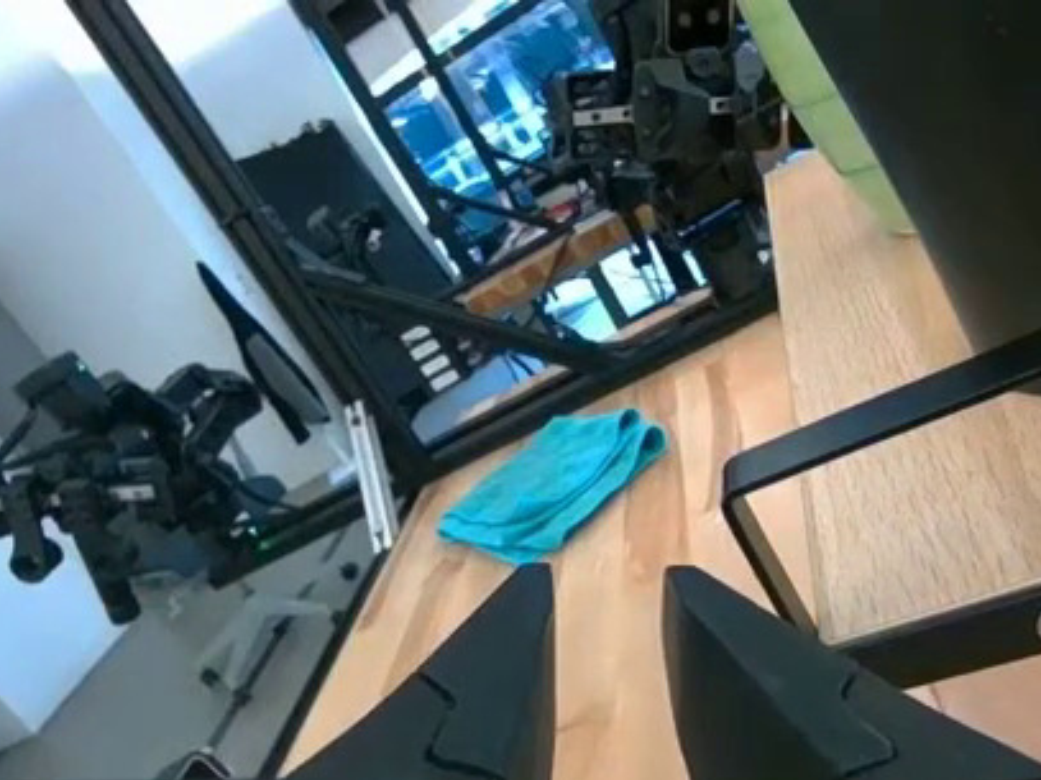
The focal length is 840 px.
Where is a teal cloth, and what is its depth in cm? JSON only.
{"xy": [520, 512], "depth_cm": 59.9}
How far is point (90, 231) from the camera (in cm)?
397.2
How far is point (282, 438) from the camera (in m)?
4.70
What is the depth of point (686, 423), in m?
0.62
